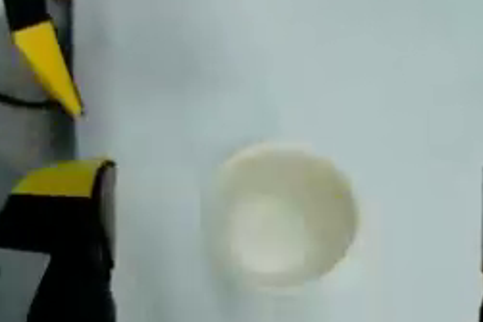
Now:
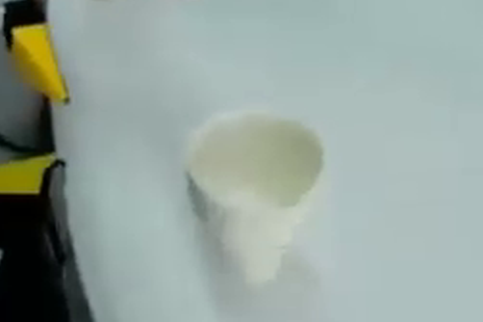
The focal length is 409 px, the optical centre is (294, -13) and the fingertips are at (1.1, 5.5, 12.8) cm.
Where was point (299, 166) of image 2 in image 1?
[327, 216]
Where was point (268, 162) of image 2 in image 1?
[293, 209]
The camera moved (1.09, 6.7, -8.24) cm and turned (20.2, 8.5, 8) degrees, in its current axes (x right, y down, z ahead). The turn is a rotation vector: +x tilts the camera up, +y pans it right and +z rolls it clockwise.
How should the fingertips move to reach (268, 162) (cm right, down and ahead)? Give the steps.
Match in image 1: (293, 209)
Lens distortion: noticeable, but triangulation still works here
Corrected for the turn = (293, 209) rotated by (-20.2, -8.5, -8) degrees = (275, 457)
Disparity in y = 457 - 162 = 295 px
Pixels from centre = 457 - (-13) = 470 px
Depth = (focal length × move down - pixels from centre × move ahead) / disparity = (409 × 6.7 - 470 × (-8.24)) / 295 = (2740.3 - (-3872.8)) / 295 = 6613.1 / 295 = 22.4 cm
Right of the camera ≈ -1.5 cm
Down from the camera ≈ 10.3 cm
From the fingertips = (right, down, depth) - fingertips = (-1.5, 10.3, 22.4) - (1.1, 5.5, 12.8) = (-2.6, 4.8, 9.6) cm
Would the fingertips close on that exact spot? no
